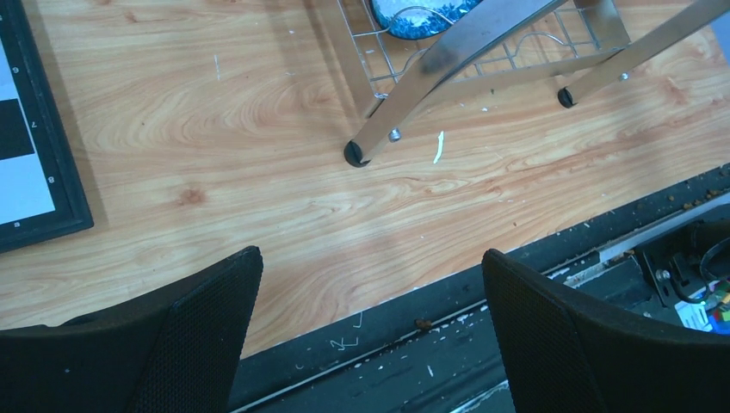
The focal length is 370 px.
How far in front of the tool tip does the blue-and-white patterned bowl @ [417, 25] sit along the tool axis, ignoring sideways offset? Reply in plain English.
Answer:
About 0.233 m, forward only.
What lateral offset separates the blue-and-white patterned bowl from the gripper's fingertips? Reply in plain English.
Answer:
0.034 m to the right or so.
